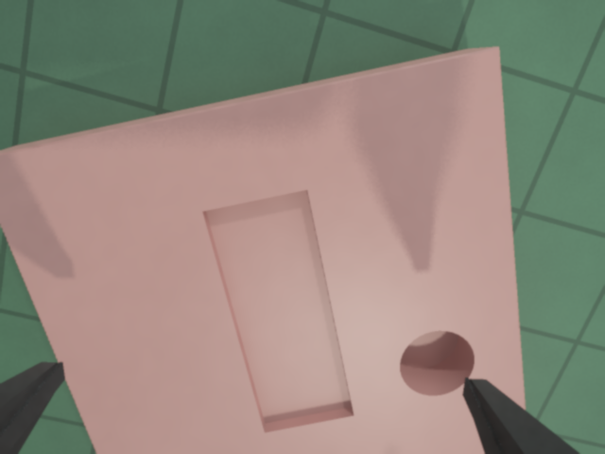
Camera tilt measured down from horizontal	72°
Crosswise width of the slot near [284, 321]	30 millimetres
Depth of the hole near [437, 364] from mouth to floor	15 millimetres
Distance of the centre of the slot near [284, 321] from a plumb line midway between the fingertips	5 millimetres
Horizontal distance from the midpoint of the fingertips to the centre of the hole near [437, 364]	55 millimetres
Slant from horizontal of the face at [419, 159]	0°
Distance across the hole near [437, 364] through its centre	24 millimetres
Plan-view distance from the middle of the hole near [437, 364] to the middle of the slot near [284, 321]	50 millimetres
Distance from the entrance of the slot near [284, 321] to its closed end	4 millimetres
